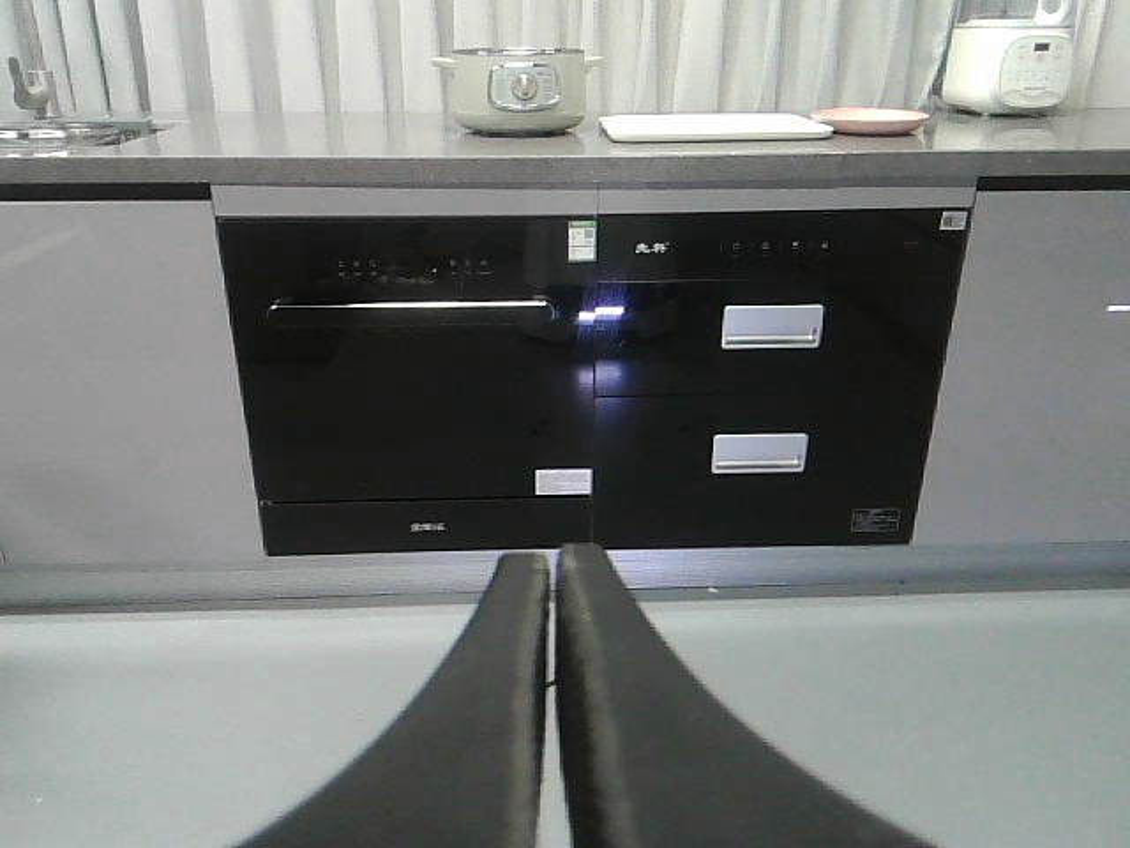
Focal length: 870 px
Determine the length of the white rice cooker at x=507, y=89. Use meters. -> 0.231 meters.
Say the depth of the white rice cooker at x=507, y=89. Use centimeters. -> 144.7 centimeters.
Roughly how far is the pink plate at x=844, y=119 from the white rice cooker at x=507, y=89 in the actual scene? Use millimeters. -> 584 millimeters.
